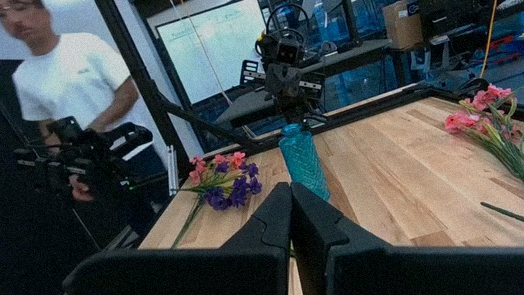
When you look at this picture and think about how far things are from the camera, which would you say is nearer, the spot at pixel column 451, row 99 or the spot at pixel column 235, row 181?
spot at pixel column 235, row 181

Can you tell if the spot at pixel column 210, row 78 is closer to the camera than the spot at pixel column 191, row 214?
no

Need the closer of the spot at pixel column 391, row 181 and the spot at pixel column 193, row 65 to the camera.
spot at pixel column 391, row 181

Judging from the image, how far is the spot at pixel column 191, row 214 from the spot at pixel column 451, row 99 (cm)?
66.2

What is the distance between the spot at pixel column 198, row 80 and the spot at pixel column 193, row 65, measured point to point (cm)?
18.1

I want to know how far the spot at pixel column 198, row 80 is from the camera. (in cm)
313.9

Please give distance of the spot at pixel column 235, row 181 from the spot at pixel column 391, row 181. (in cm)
28.3

